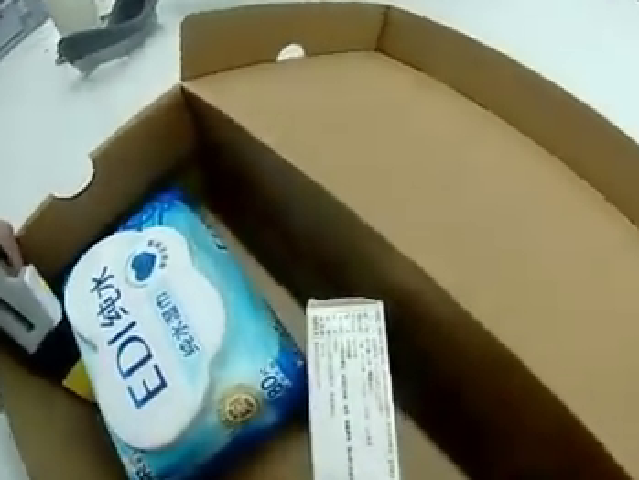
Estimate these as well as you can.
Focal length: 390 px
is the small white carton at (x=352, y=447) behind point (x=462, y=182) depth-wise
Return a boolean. false
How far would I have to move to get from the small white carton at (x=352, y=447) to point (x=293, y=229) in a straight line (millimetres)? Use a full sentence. A straight line from the small white carton at (x=352, y=447) to point (x=293, y=229) would be 96 millimetres long.
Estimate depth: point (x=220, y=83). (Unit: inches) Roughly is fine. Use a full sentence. Along the camera's viewing axis, point (x=220, y=83) is 7 inches out.
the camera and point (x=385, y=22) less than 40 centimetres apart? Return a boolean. true
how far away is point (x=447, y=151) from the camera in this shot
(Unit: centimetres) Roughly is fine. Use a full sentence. Along the camera's viewing axis, point (x=447, y=151) is 16 centimetres out.
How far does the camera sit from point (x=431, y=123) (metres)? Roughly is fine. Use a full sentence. From the viewpoint of this photo, point (x=431, y=123) is 0.18 metres away.
